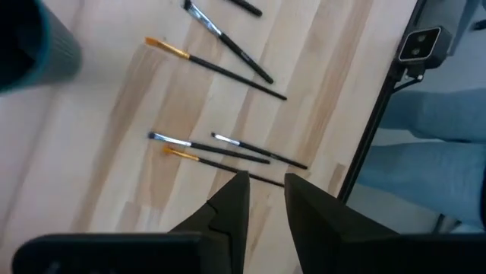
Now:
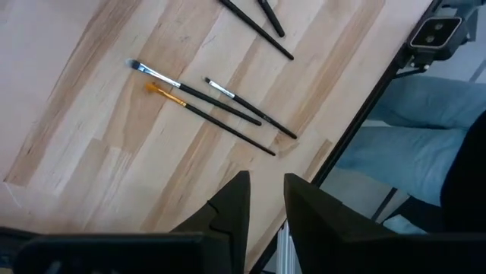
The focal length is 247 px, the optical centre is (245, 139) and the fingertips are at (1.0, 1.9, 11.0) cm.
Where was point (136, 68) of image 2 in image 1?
[152, 138]
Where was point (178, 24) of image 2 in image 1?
[181, 96]
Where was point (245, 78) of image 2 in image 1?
[246, 126]
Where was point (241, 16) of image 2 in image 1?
[232, 75]
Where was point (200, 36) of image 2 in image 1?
[200, 101]
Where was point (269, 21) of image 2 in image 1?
[257, 74]
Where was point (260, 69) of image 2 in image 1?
[258, 115]
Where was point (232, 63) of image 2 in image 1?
[232, 115]
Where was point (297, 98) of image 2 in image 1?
[299, 132]
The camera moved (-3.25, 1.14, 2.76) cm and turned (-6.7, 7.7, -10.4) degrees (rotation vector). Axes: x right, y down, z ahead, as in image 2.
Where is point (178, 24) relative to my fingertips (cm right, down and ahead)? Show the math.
Match in image 1: (181, 96)
Lens distortion: small
Corrected for the turn = (181, 96) rotated by (6.7, -7.7, 10.4) degrees = (154, 48)
Parallax in x = 154 - 178 = -24 px
Pixels from centre = 154 - 245 = -91 px
Depth = (focal length · move right - pixels from centre · move ahead) / parallax = (247 · (-3.25) - (-91) · 2.76) / (-24) = (-802.75 - (-251.16)) / (-24) = -551.59 / (-24) = 23.0 cm
Right of the camera = (x - centre x) · depth / focal length = (178 - 245) · 23.0 / 247 = -6.2 cm
Down from the camera = (y - centre y) · depth / focal length = (24 - 139) · 23.0 / 247 = -10.7 cm
From the fingertips = (right, down, depth) - fingertips = (-6.2, -10.7, 23.0) - (1.0, 1.9, 11.0) = (-7.2, -12.6, 12.0) cm
Would closing now pinch that exact spot? no
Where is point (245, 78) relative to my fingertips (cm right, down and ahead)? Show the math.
Match in image 1: (246, 126)
Lens distortion: small
Corrected for the turn = (246, 126) rotated by (6.7, -7.7, 10.4) degrees = (218, 94)
Parallax in x = 218 - 245 = -27 px
Pixels from centre = 218 - 245 = -27 px
Depth = (focal length · move right - pixels from centre · move ahead) / parallax = (247 · (-3.25) - (-27) · 2.76) / (-27) = (-802.75 - (-74.52)) / (-27) = -728.23 / (-27) = 27.0 cm
Right of the camera = (x - centre x) · depth / focal length = (245 - 245) · 27.0 / 247 = 0.0 cm
Down from the camera = (y - centre y) · depth / focal length = (78 - 139) · 27.0 / 247 = -6.7 cm
From the fingertips = (right, down, depth) - fingertips = (0.0, -6.7, 27.0) - (1.0, 1.9, 11.0) = (-1.0, -8.6, 16.0) cm
Would closing now pinch that exact spot? no
